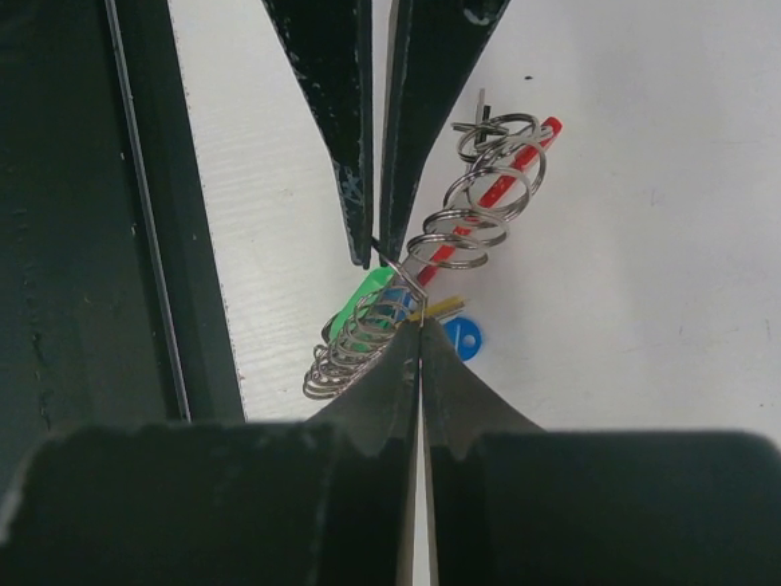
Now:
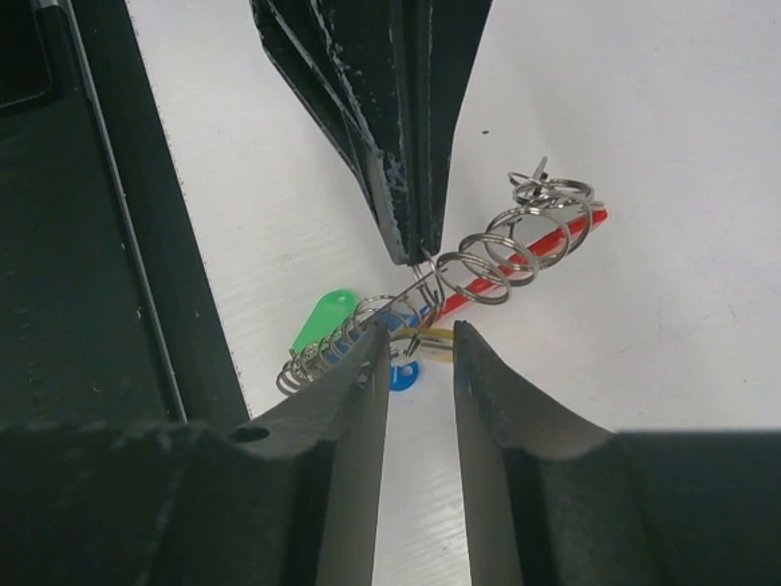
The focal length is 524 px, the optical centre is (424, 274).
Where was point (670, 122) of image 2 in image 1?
[752, 94]
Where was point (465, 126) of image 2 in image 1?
[506, 68]
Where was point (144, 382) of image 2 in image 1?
[133, 300]
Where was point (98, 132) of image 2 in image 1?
[106, 23]
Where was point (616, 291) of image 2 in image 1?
[640, 284]
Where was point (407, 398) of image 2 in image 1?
hidden
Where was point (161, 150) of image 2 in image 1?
[170, 53]
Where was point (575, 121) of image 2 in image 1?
[637, 78]
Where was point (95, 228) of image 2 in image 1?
[97, 132]
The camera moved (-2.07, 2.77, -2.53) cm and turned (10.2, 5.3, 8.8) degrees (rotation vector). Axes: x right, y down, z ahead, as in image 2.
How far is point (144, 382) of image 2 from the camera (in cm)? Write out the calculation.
Match in image 1: (133, 300)
Lens distortion: small
Without the rotation = (133, 300) rotated by (-10.2, -5.3, -8.8) degrees = (70, 453)
Disparity in x = 70 − 144 = -74 px
Pixels from centre = 70 − 424 = -354 px
Depth = (focal length × move right − pixels from centre × move ahead) / disparity = (524 × (-2.07) − (-354) × (-2.53)) / (-74) = (-1084.68 − 895.62) / (-74) = -1980.3 / (-74) = 26.8 cm
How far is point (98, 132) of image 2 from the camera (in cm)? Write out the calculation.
Match in image 1: (106, 23)
Lens distortion: small
Without the rotation = (106, 23) rotated by (-10.2, -5.3, -8.8) degrees = (29, 171)
Disparity in x = 29 − 98 = -69 px
Pixels from centre = 29 − 424 = -395 px
Depth = (focal length × move right − pixels from centre × move ahead) / disparity = (524 × (-2.07) − (-395) × (-2.53)) / (-69) = (-1084.68 − 999.35) / (-69) = -2084.03 / (-69) = 30.2 cm
